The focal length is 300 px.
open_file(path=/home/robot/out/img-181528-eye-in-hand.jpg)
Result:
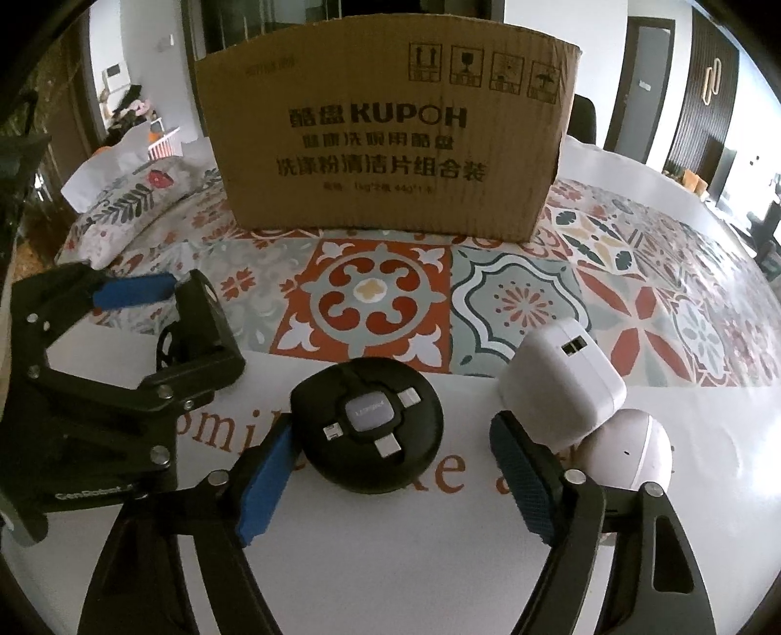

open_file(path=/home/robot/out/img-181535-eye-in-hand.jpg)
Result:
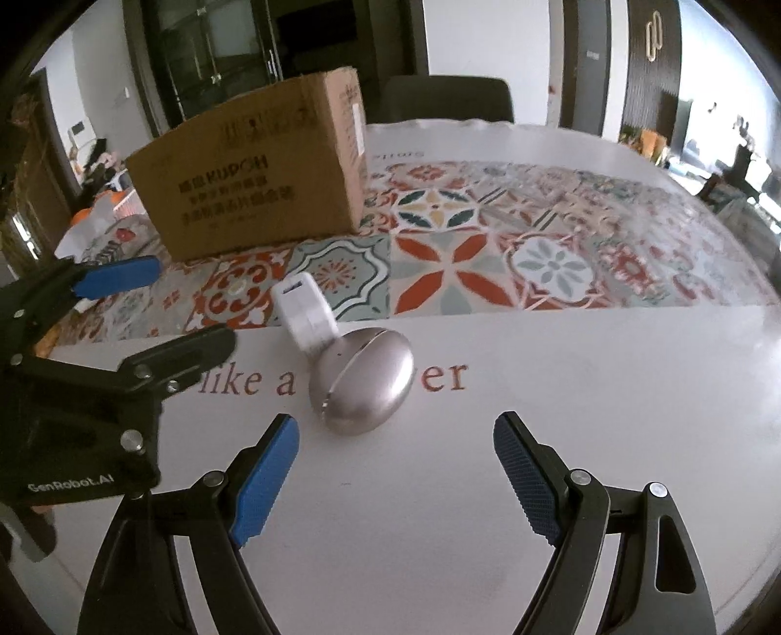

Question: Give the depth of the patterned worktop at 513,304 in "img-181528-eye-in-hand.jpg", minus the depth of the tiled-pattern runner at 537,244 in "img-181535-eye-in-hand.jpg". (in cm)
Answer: -7 cm.

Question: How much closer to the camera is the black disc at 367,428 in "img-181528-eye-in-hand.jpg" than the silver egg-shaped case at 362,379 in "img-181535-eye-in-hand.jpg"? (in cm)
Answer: 4 cm.

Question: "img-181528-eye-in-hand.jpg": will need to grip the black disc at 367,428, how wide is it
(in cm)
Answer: ~5 cm.

